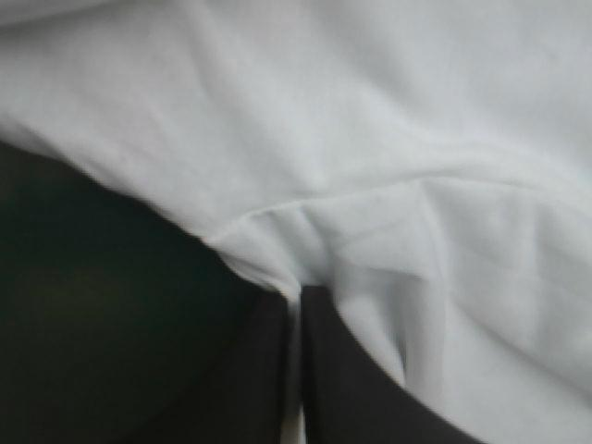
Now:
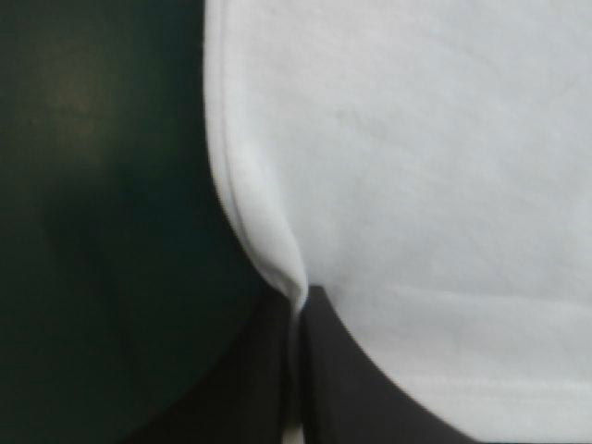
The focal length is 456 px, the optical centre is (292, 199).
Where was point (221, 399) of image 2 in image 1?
on the gripper
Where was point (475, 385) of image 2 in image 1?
out of view
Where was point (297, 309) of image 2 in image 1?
on the gripper
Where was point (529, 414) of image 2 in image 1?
out of view
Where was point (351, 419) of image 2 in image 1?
on the gripper
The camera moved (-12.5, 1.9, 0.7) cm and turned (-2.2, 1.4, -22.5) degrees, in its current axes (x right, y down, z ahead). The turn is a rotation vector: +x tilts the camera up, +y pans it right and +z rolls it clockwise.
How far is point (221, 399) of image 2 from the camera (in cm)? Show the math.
In image 1: it moves with the camera, so can't triangulate
Depth ≈ 7.0 cm
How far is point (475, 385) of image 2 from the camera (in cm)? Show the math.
In image 1: out of view, so can't triangulate
Depth ≈ 12.7 cm
